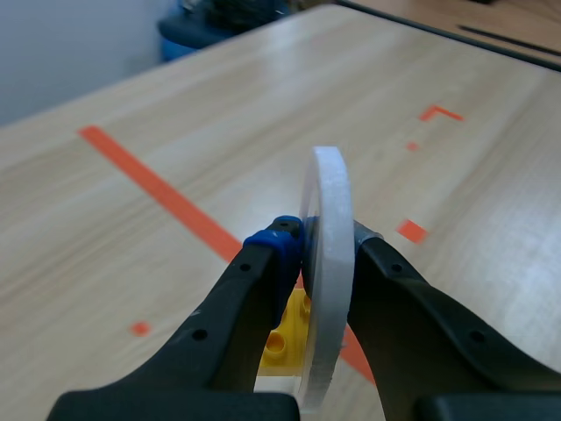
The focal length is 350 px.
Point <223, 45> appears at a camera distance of 50.5 cm.
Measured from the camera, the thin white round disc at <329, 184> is 11.6 cm away.
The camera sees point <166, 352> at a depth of 7.8 cm.
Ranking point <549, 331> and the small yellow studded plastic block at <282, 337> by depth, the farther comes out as point <549, 331>.
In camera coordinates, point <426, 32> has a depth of 57.8 cm.
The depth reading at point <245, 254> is 12.3 cm.
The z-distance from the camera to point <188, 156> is 33.5 cm.
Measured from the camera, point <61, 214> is 28.0 cm away.
